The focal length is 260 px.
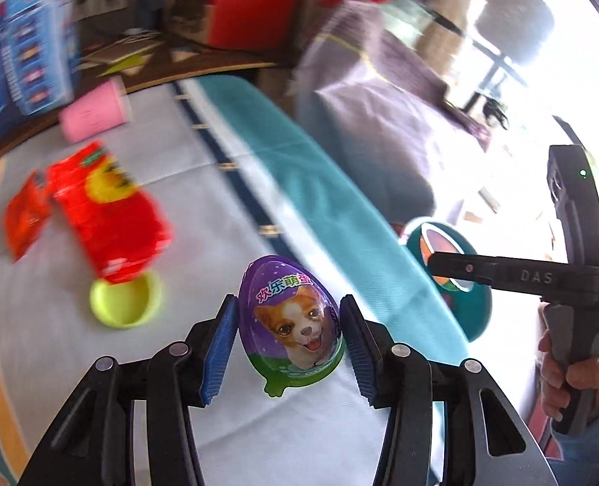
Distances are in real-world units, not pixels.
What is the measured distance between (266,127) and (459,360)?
377 millimetres

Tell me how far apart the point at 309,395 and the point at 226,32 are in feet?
1.90

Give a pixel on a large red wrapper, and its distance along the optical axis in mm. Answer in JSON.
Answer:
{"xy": [111, 213], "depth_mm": 190}

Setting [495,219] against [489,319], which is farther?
[495,219]

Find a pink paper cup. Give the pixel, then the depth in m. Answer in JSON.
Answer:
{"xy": [90, 113], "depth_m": 0.200}

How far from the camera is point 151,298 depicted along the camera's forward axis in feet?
0.56

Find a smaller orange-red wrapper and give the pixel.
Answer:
(23,217)

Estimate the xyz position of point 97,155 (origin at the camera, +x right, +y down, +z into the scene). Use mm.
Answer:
(-226, -99, 210)

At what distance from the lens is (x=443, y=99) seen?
1.897ft

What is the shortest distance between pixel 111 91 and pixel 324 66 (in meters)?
0.39

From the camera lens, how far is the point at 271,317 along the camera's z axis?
0.344 ft

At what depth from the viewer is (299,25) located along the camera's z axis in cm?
43.9

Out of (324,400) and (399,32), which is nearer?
(324,400)

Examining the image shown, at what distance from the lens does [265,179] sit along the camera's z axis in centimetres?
26.9

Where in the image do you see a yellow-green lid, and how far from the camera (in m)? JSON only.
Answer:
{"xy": [123, 305], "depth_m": 0.164}

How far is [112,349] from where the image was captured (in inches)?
5.71

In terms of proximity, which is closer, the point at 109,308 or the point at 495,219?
the point at 109,308

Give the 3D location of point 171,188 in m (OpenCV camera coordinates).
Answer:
(-0.128, -0.055, 0.231)

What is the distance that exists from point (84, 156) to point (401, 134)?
1.685ft

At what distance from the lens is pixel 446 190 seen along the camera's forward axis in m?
0.43

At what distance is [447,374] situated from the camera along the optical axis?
0.222 ft
